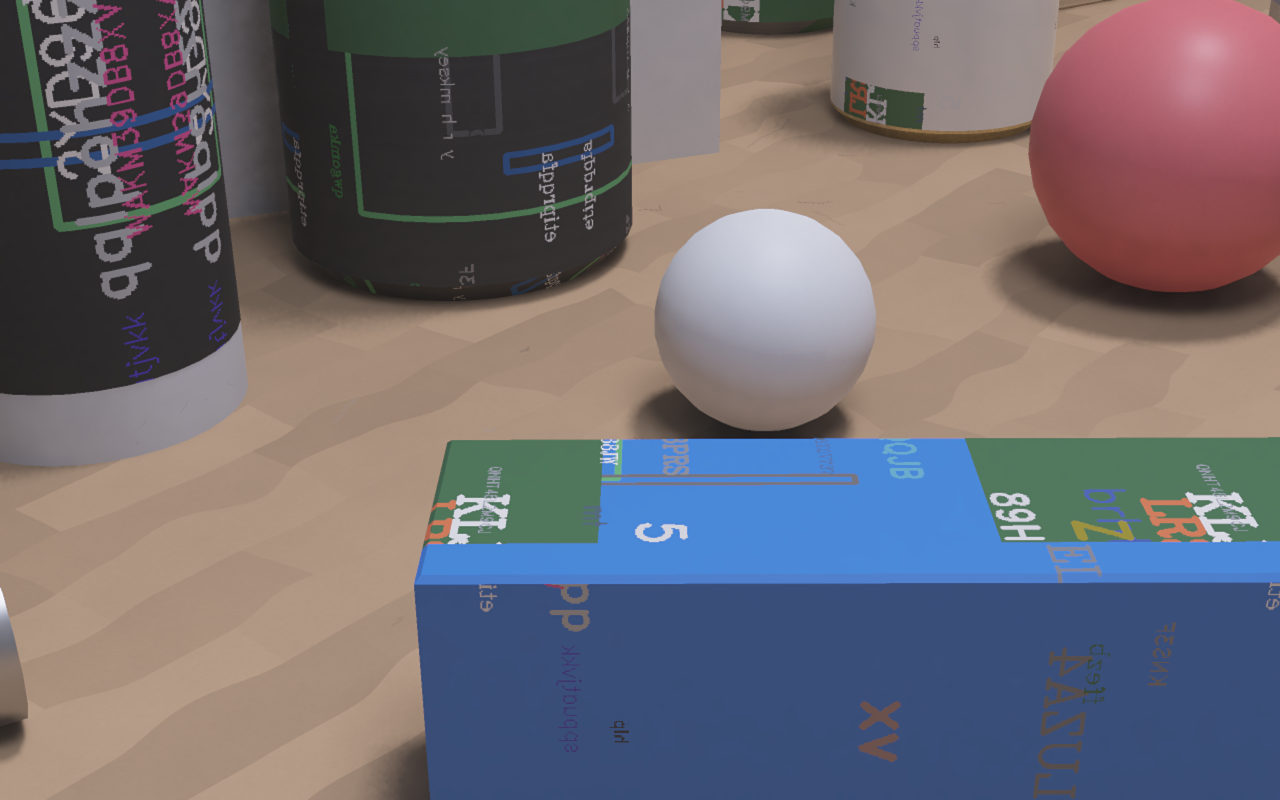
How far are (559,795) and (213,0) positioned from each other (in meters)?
0.275

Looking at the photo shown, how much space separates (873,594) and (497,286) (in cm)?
20.7

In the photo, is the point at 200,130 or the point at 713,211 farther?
the point at 713,211

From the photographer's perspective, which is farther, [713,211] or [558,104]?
[713,211]

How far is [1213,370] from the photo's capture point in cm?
36.0

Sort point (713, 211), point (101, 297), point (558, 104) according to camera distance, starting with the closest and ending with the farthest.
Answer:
point (101, 297), point (558, 104), point (713, 211)

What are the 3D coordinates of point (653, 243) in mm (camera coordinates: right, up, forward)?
(3, 39, 430)

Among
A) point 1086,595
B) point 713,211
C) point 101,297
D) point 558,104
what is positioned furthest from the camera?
point 713,211

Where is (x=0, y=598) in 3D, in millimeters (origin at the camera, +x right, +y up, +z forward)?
(-90, -28, 240)

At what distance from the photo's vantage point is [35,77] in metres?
0.293

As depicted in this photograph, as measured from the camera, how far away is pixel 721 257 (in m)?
0.316

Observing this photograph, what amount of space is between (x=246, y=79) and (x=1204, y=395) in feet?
0.805

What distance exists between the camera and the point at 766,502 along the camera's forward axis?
0.214 m

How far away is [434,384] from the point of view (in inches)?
14.05

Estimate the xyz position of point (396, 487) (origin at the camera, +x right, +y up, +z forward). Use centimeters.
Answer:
(-4.5, -1.6, 31.7)

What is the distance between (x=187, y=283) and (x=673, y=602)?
0.160m

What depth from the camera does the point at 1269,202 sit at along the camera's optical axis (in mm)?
362

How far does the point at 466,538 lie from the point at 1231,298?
24.9cm

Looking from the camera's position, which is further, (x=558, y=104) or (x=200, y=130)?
(x=558, y=104)

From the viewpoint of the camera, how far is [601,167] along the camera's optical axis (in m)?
0.396

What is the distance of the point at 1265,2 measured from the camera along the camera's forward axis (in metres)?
0.658

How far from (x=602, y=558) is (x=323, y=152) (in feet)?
0.683

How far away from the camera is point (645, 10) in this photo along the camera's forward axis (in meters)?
0.469
